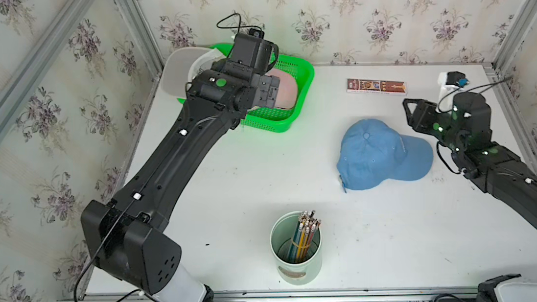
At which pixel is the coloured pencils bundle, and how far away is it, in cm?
(309, 223), 69.9 cm
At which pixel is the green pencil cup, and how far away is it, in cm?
(300, 273), 72.5 cm
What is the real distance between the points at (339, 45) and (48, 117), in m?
0.814
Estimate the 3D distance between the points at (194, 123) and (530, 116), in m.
1.045
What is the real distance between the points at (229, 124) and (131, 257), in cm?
20.8
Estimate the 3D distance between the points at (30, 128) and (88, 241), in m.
0.430
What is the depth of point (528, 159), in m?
1.021
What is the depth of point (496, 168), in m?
0.589
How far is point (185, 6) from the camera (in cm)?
108.9
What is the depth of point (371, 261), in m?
0.823
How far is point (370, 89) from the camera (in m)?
1.156
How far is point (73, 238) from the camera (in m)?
0.831
